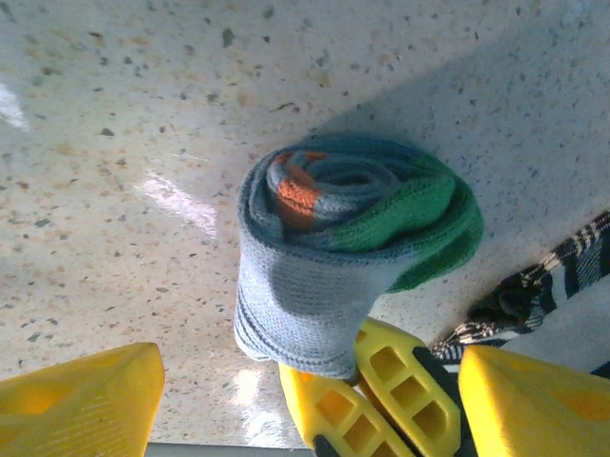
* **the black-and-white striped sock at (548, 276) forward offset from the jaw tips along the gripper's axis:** 5.2 inches
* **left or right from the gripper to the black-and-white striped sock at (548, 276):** Right
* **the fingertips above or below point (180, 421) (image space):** Above
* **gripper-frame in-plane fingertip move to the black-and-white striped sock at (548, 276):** Right 6.0 inches and down 2.4 inches
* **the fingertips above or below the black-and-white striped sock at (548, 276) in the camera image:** Below
